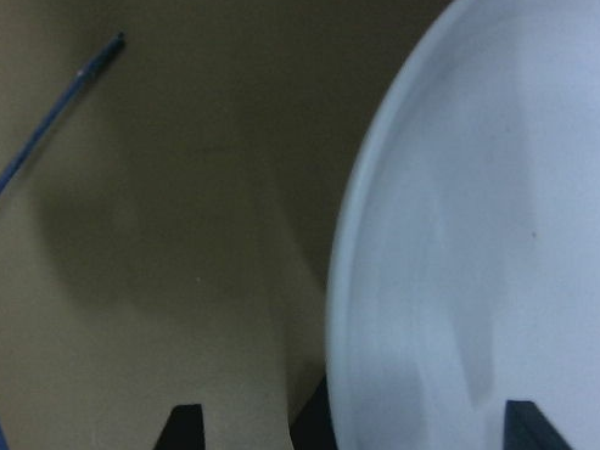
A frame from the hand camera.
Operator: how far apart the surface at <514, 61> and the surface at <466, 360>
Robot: 97 millimeters
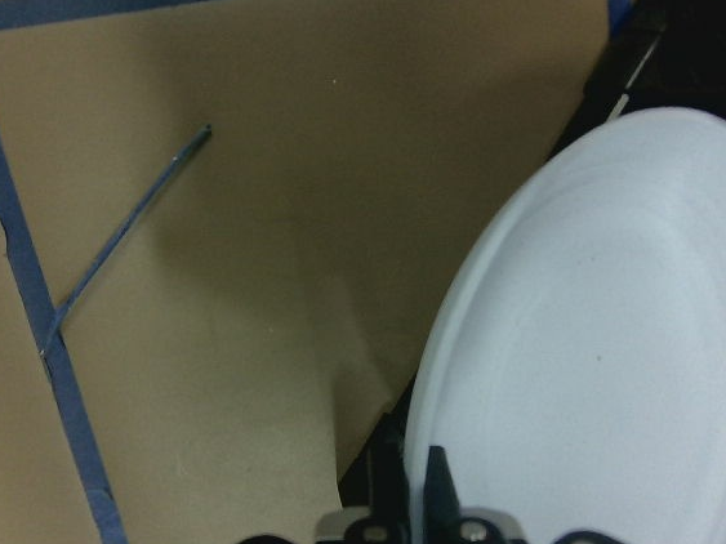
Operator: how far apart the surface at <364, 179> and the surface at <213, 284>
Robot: 73 millimeters
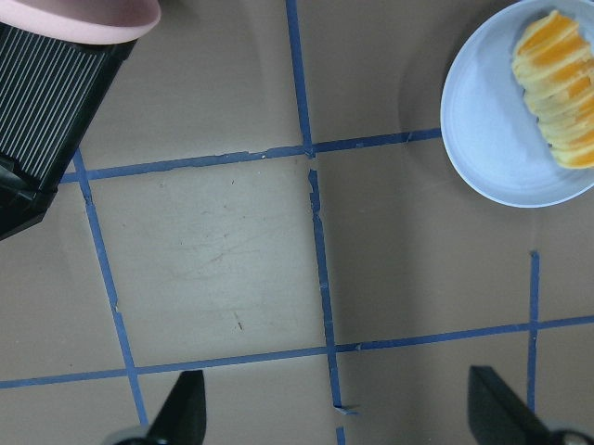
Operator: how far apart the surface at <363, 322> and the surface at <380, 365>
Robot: 66 millimeters
